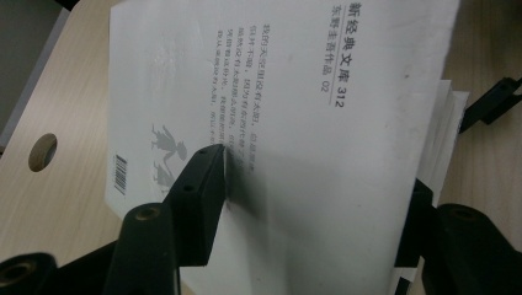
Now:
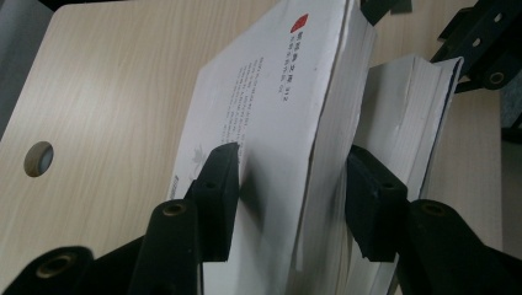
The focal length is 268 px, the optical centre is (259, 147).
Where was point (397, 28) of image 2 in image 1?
out of view
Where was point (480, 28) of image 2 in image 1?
moved
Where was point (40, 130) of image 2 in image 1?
[47, 123]
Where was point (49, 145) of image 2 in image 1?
[55, 138]
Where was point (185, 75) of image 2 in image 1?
hidden
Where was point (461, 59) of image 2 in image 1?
moved
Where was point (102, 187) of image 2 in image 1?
[100, 181]
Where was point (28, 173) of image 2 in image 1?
[32, 168]
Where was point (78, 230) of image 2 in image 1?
[71, 230]
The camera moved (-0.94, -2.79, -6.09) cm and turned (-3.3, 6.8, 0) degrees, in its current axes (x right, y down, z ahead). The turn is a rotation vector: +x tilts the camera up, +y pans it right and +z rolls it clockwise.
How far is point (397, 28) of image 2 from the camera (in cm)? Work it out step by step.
Match in image 1: out of view, so can't triangulate
Depth by eye: about 27.6 cm
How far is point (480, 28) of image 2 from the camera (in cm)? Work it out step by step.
Match in image 1: it moved, so can't triangulate
Depth by eye: about 11.4 cm
